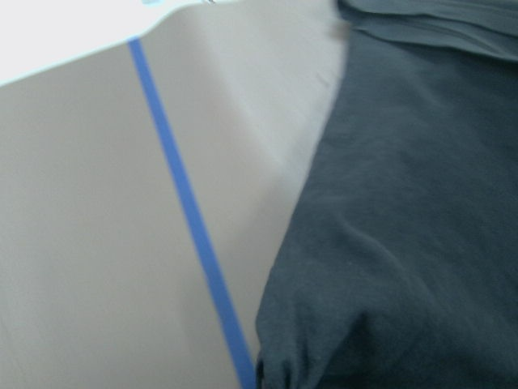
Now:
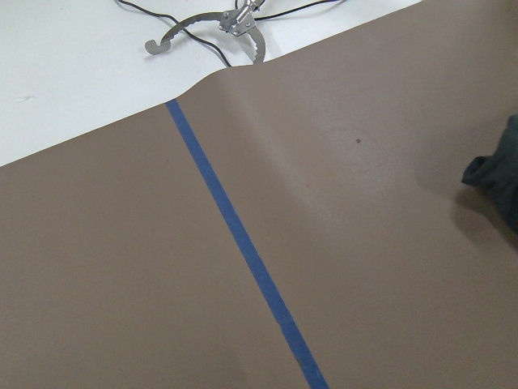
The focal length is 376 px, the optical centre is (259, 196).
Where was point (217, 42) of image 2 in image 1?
out of view
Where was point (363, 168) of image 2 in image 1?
[323, 114]
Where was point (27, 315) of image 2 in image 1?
out of view
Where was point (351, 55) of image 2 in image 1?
out of view
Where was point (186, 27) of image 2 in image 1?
out of view
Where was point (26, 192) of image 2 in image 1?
out of view
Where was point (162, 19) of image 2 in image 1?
out of view
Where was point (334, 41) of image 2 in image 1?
out of view
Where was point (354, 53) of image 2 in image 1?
out of view
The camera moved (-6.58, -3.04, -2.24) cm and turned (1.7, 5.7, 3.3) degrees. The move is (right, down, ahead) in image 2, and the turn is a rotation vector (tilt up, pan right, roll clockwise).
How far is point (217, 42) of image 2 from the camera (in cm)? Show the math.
Match in image 1: out of view, so can't triangulate
Depth by eye: about 51.9 cm
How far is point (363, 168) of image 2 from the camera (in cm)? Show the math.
Match in image 1: (323, 114)
Lens distortion: small
Without the rotation = (323, 114) rotated by (-1.7, -5.7, -3.3) degrees = (280, 124)
Disparity in x = 280 - 363 = -83 px
Pixels from centre = 280 - 259 = 21 px
Depth = (focal length * move right - pixels from centre * move ahead) / disparity = (376 * (-6.58) - 21 * (-2.24)) / (-83) = (-2474.08 - (-47.04)) / (-83) = -2427.04 / (-83) = 29.2 cm
